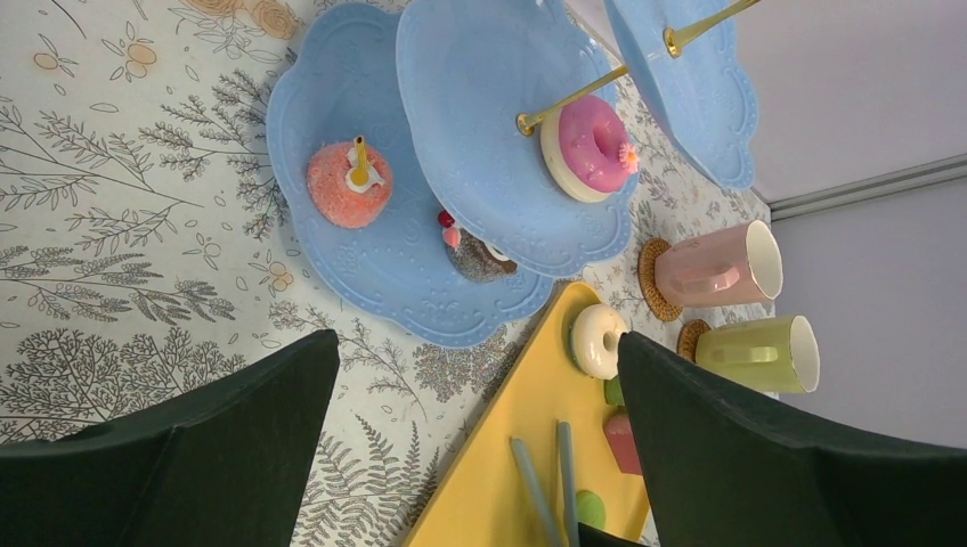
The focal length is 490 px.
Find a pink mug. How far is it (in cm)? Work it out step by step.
Location: (720, 270)
Edges: (712, 232), (723, 304)
Size in pixels = √((723 - 712)² + (304 - 232)²) = 73 px
Physical size ≈ 7.5 cm
Distance = focal length × physical size / size in pixels = 490 × 7.5 / 73 = 50.3 cm
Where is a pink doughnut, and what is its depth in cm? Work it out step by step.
Location: (585, 143)
Edges: (565, 106), (609, 194)
Size in pixels = √((609 - 565)² + (194 - 106)²) = 98 px
Physical size ≈ 6.0 cm
Distance = focal length × physical size / size in pixels = 490 × 6.0 / 98 = 30.0 cm
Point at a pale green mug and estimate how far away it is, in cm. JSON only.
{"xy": [760, 352], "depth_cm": 51.3}
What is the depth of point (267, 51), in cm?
31.6
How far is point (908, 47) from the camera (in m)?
0.565
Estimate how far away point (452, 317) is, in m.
0.362
